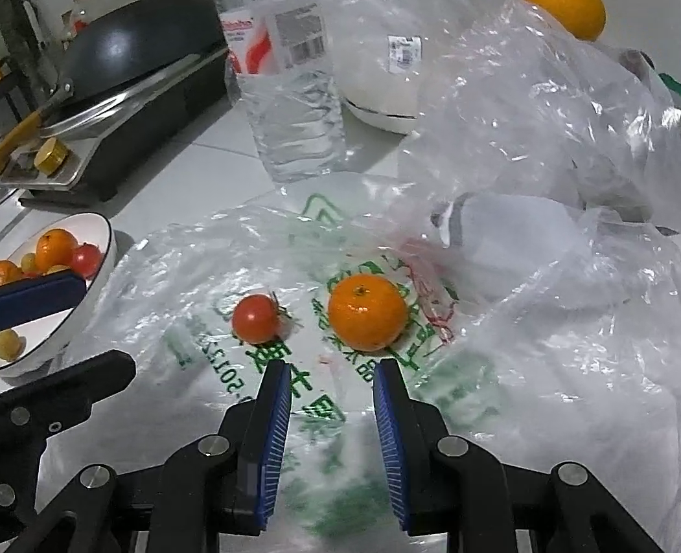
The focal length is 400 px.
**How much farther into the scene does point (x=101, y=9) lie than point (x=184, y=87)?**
0.126 m

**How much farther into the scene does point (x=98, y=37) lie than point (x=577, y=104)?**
0.262 m

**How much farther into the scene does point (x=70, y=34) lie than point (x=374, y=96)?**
0.301 m

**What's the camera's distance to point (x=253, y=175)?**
0.358 m

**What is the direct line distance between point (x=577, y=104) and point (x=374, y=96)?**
0.222 m

